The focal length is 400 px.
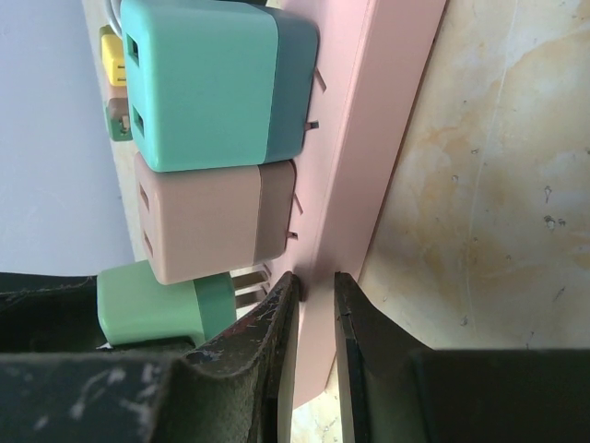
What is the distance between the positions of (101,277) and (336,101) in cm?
10.3

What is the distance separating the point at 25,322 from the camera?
0.153 metres

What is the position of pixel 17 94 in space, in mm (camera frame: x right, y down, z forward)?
(-451, -207, 690)

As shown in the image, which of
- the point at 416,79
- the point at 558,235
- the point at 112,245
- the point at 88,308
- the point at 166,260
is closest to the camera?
the point at 558,235

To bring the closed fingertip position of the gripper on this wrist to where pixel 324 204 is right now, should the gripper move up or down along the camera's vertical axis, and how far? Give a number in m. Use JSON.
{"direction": "up", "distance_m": 0.027}

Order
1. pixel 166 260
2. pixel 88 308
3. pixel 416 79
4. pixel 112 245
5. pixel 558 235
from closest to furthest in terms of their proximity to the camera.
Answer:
1. pixel 558 235
2. pixel 416 79
3. pixel 166 260
4. pixel 88 308
5. pixel 112 245

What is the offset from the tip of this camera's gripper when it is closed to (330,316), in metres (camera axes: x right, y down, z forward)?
(0.005, 0.017, 0.012)

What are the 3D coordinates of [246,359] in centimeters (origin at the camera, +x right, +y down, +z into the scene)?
(-0.9, 2.5, 7.3)

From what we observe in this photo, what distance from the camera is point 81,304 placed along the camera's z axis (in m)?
0.158

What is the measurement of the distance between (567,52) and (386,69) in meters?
0.042

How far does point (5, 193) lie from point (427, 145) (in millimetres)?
771

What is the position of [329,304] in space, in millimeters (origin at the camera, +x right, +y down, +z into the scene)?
(14, 32, 156)

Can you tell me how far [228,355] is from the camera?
75 millimetres

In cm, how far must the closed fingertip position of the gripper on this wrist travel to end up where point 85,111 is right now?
72.9

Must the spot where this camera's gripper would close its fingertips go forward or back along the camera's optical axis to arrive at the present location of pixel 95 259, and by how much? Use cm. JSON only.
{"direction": "forward", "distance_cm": 61.6}

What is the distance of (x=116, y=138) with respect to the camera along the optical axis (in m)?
0.509

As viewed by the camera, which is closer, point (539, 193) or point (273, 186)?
point (539, 193)

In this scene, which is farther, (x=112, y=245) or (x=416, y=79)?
(x=112, y=245)

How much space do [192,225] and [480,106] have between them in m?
0.091

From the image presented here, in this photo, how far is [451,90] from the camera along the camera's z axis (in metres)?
0.108

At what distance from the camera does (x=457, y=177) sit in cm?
11.1

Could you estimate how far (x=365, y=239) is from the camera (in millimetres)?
142

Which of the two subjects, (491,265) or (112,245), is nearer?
(491,265)

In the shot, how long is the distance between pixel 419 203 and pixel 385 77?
4.2cm

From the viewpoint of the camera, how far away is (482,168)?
0.104 metres

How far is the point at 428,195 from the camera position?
12.2 centimetres

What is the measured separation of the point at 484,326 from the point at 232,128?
0.305 feet
